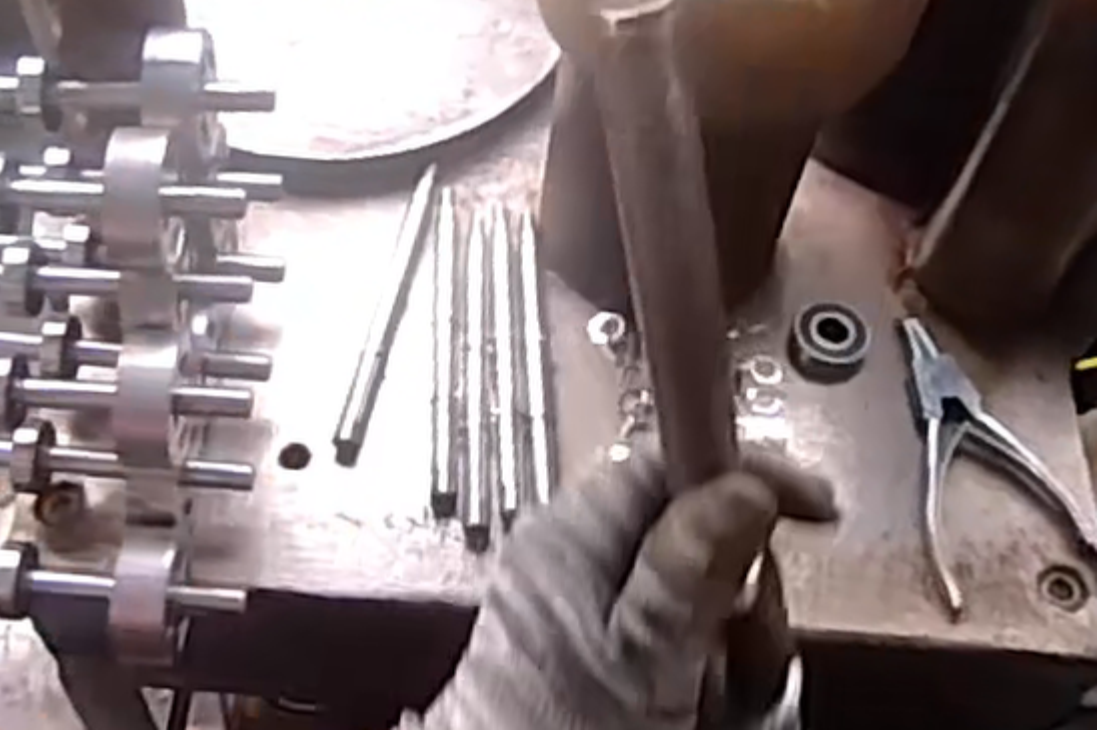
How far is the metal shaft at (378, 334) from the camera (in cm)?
63.4
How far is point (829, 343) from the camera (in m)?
0.621
